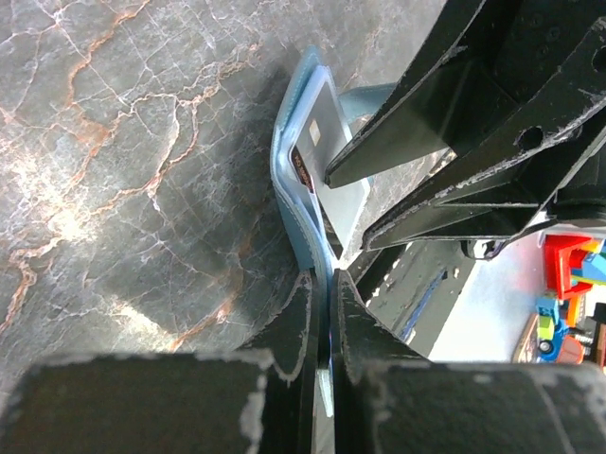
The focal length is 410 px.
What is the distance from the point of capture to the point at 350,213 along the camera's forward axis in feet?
0.79

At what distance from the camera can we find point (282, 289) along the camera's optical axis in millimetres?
221

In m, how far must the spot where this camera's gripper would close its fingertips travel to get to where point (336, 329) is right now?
0.06

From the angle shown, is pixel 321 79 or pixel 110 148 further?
pixel 321 79

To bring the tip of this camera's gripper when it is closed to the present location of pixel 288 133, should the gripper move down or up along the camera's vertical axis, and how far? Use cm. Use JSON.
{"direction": "up", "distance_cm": 6.1}

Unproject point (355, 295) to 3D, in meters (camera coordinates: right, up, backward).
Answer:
(0.015, -0.019, -0.115)

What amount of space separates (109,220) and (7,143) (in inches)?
1.48

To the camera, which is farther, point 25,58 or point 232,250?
point 232,250

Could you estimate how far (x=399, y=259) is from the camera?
0.32m

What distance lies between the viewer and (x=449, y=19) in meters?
0.17

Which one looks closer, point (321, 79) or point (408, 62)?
point (321, 79)

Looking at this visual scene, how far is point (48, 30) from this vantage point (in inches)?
5.23

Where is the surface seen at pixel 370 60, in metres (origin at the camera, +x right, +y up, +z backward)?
(0.045, 0.110, -0.268)

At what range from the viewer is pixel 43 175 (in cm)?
13.4

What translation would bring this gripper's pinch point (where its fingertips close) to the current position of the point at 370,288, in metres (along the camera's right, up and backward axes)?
(0.040, -0.025, -0.142)

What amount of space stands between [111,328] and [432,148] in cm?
17.3

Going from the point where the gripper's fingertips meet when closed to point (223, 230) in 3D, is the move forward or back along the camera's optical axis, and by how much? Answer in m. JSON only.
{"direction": "forward", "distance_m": 0.040}

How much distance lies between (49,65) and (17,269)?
6.4 cm

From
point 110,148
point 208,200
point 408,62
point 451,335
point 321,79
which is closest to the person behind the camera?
point 110,148

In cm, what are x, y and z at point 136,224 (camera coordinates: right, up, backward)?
(-6.2, 0.1, -15.8)

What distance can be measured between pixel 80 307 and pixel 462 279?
0.36 meters

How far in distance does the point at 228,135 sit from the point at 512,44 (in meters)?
0.13

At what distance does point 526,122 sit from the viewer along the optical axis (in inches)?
5.82

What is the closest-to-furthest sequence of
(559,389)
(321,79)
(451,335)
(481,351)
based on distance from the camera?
(559,389)
(321,79)
(451,335)
(481,351)

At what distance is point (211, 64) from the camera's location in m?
0.18

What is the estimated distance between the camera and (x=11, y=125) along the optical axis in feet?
0.42
